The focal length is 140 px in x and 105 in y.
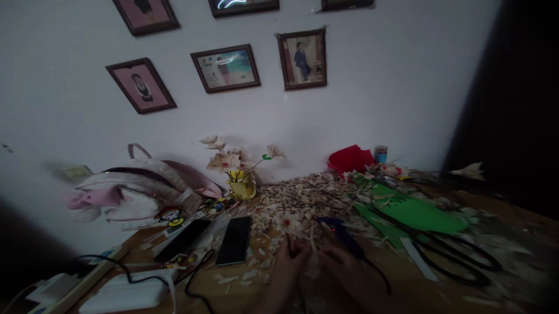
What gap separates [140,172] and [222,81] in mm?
547

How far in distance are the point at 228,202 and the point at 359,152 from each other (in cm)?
62.9

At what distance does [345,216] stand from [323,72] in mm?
640

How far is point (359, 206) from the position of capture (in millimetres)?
449

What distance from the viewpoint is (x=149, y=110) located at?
524mm

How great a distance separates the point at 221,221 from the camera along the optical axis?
0.47 meters

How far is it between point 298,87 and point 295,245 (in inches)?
24.41

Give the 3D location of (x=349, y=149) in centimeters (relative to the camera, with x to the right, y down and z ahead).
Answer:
(31.7, -3.6, 61.6)

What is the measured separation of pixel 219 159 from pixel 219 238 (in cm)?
31.4

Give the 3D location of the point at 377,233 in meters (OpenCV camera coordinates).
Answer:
(0.258, 0.273, 0.358)

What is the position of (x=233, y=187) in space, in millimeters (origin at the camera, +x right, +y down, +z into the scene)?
(-189, 173, 561)

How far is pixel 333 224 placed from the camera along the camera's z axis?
33.9cm

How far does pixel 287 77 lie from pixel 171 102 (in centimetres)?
45.3

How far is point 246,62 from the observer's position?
0.46 metres

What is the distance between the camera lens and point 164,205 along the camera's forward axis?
0.44 metres

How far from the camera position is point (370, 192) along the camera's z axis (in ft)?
1.63

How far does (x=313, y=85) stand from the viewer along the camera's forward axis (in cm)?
49.7

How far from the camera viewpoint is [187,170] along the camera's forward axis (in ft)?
2.05
